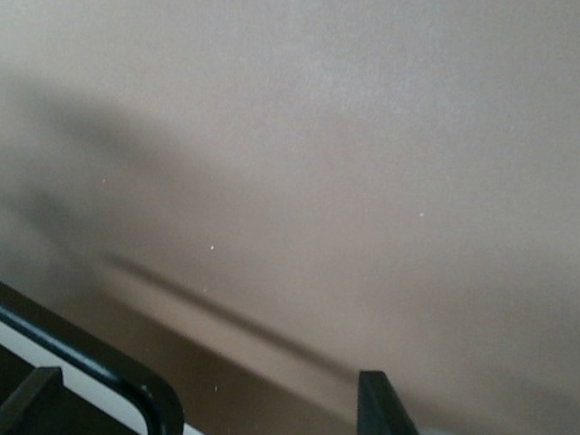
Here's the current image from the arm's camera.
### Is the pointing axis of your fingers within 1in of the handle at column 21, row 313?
no

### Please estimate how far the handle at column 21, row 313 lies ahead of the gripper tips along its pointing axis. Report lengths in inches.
About 0.8in.

